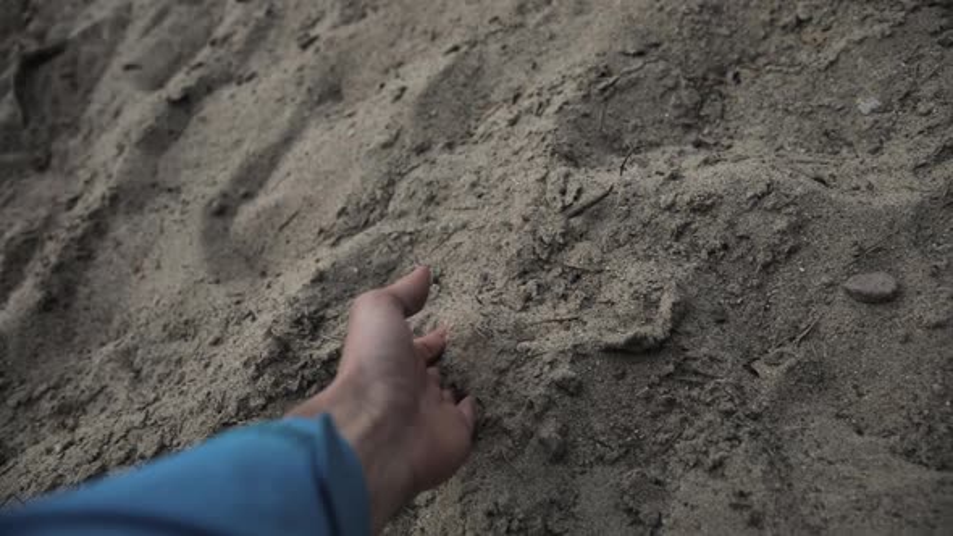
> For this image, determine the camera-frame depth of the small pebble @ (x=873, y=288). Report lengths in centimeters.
Close to 78.4 centimeters.
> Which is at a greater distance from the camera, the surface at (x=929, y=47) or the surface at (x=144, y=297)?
The surface at (x=144, y=297) is more distant.
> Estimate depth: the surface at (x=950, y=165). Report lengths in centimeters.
Depth: 82.8 centimeters.
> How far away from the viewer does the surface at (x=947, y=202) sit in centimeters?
About 80.6 centimeters from the camera.
